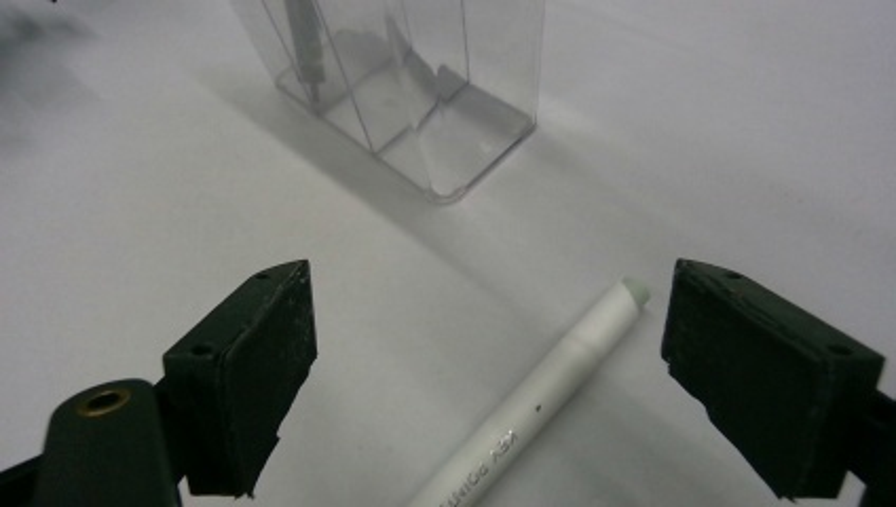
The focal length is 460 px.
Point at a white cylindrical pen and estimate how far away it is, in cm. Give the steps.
Position in the image: (506, 434)
Endpoints: (517, 386), (549, 417)
Apparent size = √((549 − 517)² + (417 − 386)²) = 45 px
Real size ≈ 1.3 cm
Depth = focal length × real size / apparent size = 460 × 1.3 / 45 = 13.3 cm
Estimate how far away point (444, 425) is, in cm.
13.9
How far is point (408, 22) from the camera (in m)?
0.114
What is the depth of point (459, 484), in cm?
12.9
